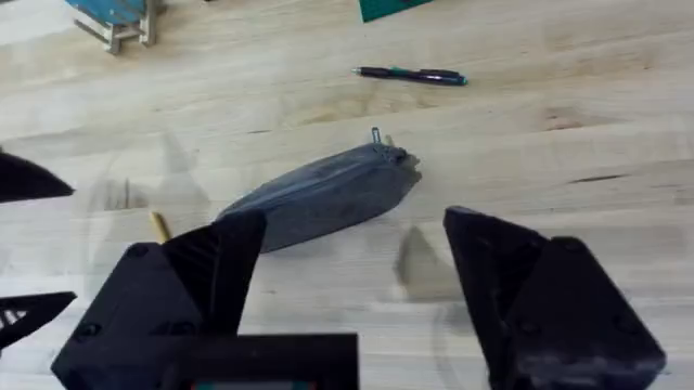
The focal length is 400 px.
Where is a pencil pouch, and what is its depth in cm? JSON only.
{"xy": [338, 191], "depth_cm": 39.7}
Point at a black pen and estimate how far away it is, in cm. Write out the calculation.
Location: (445, 77)
Endpoints: (357, 68), (466, 80)
Span in pixels = sqrt((466 - 357)**2 + (80 - 68)**2) = 110 px
Physical span ~ 13.5 cm
Distance from the camera = focal length * physical span / span in pixels = 400 * 13.5 / 110 = 49.1 cm
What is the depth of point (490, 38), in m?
0.47
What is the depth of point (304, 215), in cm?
41.9
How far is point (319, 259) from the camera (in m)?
0.48
